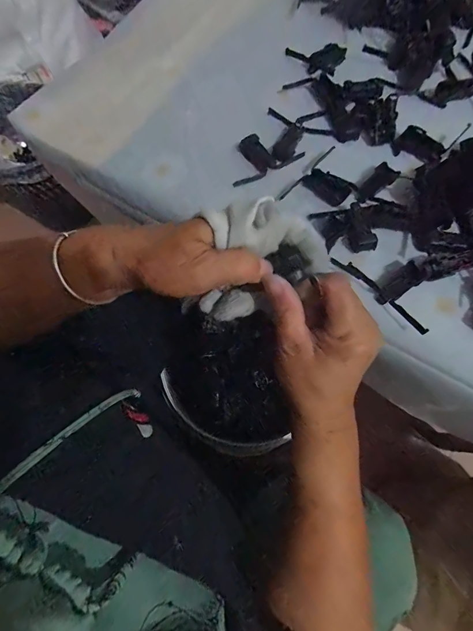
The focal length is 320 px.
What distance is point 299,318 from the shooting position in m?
0.214

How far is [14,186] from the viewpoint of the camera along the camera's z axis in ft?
2.475

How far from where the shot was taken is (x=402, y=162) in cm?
34.5

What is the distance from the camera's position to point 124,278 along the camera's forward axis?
0.239 meters

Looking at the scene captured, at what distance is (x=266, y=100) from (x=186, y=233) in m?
0.267

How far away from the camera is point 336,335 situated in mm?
208

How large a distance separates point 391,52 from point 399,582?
57.9 cm

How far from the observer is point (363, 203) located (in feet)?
1.039

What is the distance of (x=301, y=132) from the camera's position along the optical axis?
35.1 cm

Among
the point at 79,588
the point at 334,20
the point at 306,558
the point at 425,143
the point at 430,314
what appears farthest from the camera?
the point at 334,20

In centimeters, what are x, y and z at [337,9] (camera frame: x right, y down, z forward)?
(13.0, -39.2, 41.4)

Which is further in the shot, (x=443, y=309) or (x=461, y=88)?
(x=461, y=88)

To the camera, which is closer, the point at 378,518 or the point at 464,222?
the point at 464,222

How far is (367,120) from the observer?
35.3 cm

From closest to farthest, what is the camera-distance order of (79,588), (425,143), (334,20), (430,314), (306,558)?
(79,588)
(306,558)
(430,314)
(425,143)
(334,20)

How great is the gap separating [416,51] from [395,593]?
0.583m

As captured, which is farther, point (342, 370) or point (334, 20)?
point (334, 20)

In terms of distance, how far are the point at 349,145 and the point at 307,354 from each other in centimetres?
26.2

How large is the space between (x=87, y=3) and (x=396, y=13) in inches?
50.53

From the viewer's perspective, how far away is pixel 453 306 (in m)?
0.292

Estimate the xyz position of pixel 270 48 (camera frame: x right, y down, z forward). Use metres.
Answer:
(0.042, -0.331, 0.401)

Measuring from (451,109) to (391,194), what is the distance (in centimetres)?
14.5

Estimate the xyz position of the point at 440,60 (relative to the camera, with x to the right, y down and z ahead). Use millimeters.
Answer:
(236, -294, 372)
